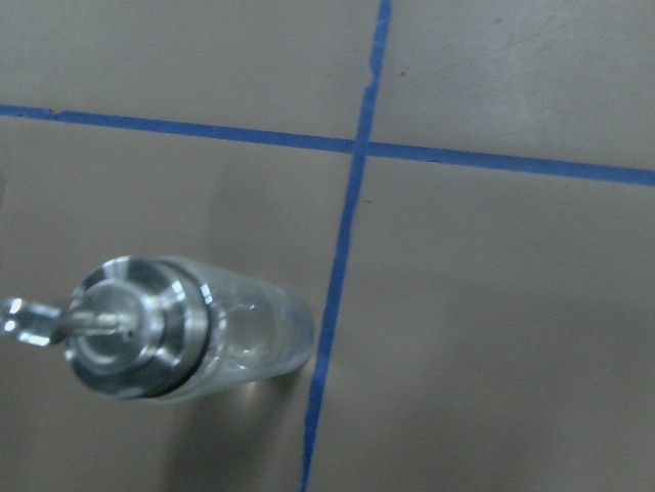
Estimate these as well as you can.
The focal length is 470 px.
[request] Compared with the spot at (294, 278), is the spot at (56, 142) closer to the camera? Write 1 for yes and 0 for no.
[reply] 0
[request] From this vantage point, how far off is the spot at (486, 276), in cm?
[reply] About 30.8 centimetres
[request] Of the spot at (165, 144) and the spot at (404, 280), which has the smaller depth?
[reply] The spot at (404, 280)
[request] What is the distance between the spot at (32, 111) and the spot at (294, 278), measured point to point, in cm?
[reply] About 27.5 centimetres
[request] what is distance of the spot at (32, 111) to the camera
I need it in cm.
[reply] About 40.2 centimetres
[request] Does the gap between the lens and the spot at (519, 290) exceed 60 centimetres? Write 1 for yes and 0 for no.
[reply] 0
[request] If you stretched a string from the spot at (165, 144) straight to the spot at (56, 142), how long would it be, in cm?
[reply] About 10.0 centimetres
